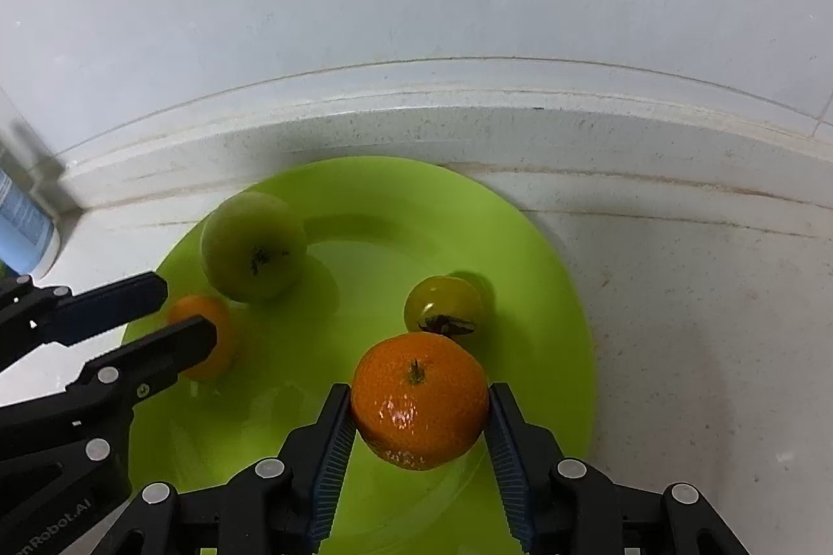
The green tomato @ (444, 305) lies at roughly 6 inches from the camera.
